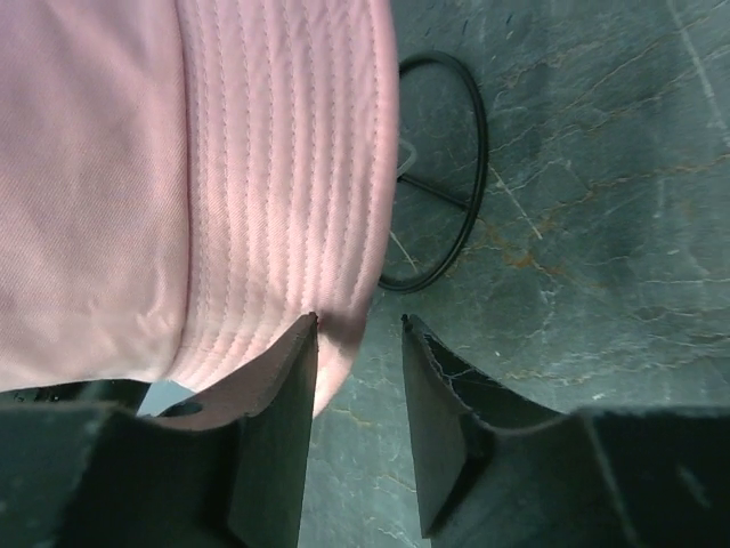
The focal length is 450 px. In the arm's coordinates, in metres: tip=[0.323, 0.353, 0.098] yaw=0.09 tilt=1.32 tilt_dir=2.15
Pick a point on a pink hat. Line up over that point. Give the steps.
Pink hat: at (199, 148)
Spot straight below the gripper: (359, 325)
Error right in the picture ≈ 0.008 m (as if seen from straight overhead; perspective puts the point's pixel left of the landing spot)
Error up in the picture ≈ 0.047 m
Picture right, in the arm's axes = (cos(yaw), sin(yaw)) = (cos(0.09), sin(0.09)) = (0.996, 0.090)
Picture up, in the arm's axes = (-sin(yaw), cos(yaw)) = (-0.090, 0.996)
Move = error right · picture right + error up · picture up = 0.008 · (0.996, 0.090) + 0.047 · (-0.090, 0.996) = (0.004, 0.048) m
New position = tip + move = (0.323, 0.353) + (0.004, 0.048) = (0.327, 0.401) m
Distance to move = √(0.004² + 0.048²) = 0.048 m
Lined up before moving (within 0.02 m)? 0.048 ≥ 0.02, so no
